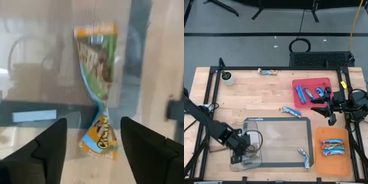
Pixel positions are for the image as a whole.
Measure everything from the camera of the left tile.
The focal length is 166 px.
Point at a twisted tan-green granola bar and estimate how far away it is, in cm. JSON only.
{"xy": [96, 67], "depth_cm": 17.7}
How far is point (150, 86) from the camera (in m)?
0.202
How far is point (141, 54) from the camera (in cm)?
19.4
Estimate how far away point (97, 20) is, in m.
0.174
